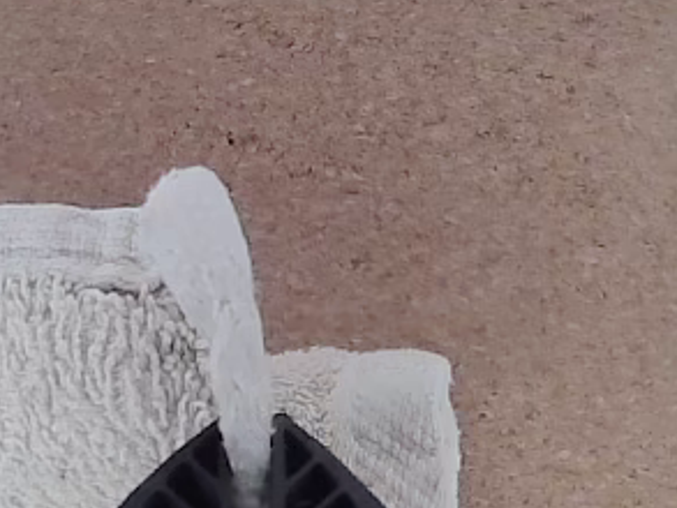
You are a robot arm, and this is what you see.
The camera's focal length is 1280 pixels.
From the look of it, the spot at pixel (x=158, y=116) is 10.3 inches from the camera.
In this image, the depth of the towel at (x=10, y=379) is roughly 8.6 inches.
The range from the camera to the spot at pixel (x=257, y=169) is 10.1 inches.
The camera depth at the spot at pixel (x=345, y=315) is 9.7 inches.
In camera coordinates, the spot at pixel (x=668, y=310) has a depth of 9.6 inches.
The distance of the spot at pixel (x=592, y=402) from the towel at (x=10, y=379) is about 4.3 inches.
The distance between the lens and the spot at pixel (x=320, y=137) is 10.2 inches.
